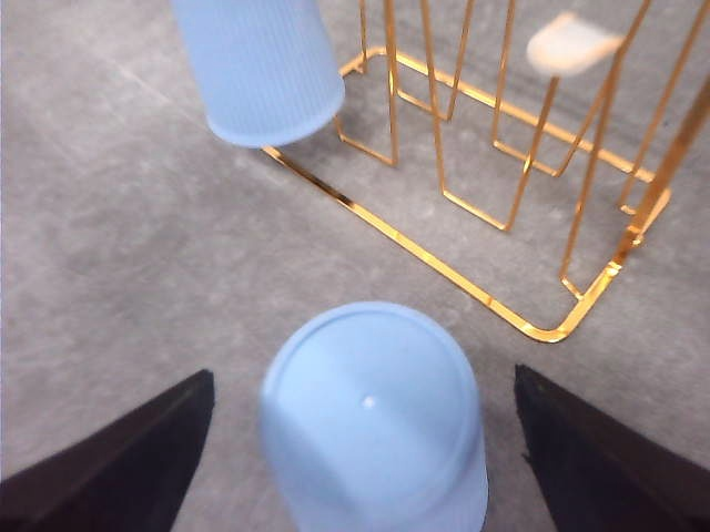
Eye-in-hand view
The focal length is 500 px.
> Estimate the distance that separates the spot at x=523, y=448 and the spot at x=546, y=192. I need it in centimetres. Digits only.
14.5
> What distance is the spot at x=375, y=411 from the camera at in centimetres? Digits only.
12.3
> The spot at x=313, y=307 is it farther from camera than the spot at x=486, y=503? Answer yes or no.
Yes.
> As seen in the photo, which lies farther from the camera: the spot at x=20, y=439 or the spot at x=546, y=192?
spot at x=546, y=192
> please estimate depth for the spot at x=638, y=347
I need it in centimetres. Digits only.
23.5
